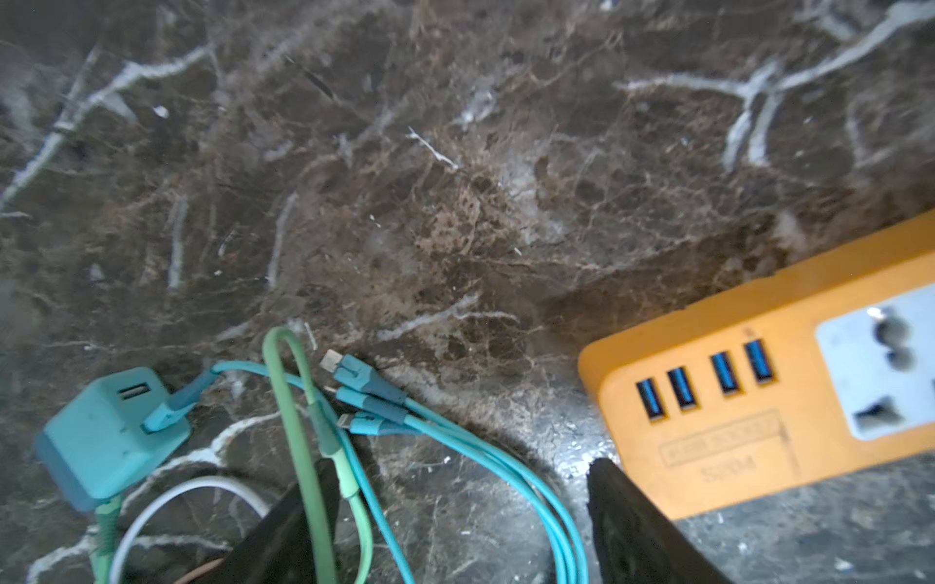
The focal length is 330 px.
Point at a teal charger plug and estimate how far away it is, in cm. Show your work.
Position in the image: (99, 451)
Edge pixels: (81, 391), (140, 479)
Apparent size = sqrt((140 - 81)^2 + (479 - 391)^2) = 106 px
True size: about 4.4 cm
Depth = focal length * true size / apparent size = 330 * 4.4 / 106 = 13.7 cm
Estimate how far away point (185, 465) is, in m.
0.167
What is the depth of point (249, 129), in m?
0.144
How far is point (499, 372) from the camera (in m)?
0.137
